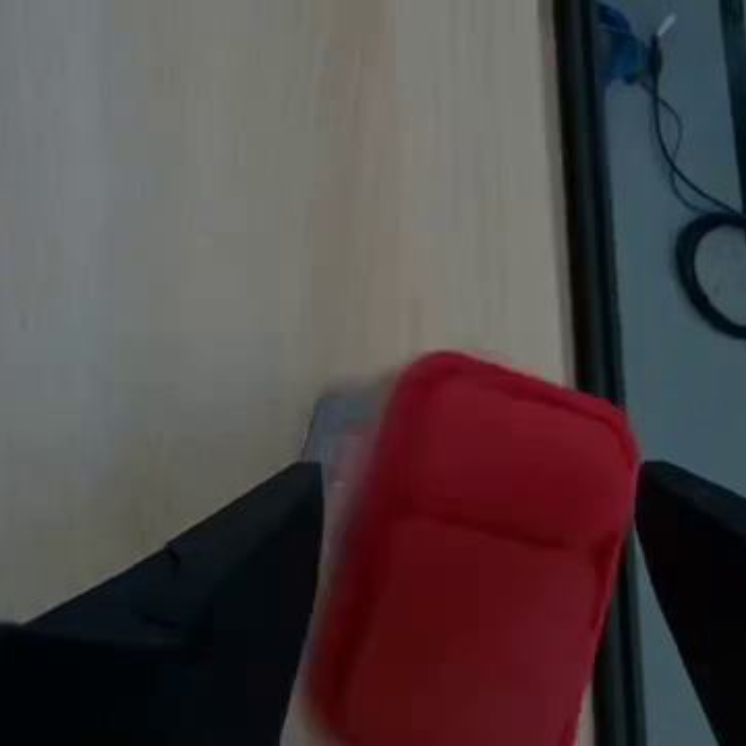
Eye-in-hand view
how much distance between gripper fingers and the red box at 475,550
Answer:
2 cm.
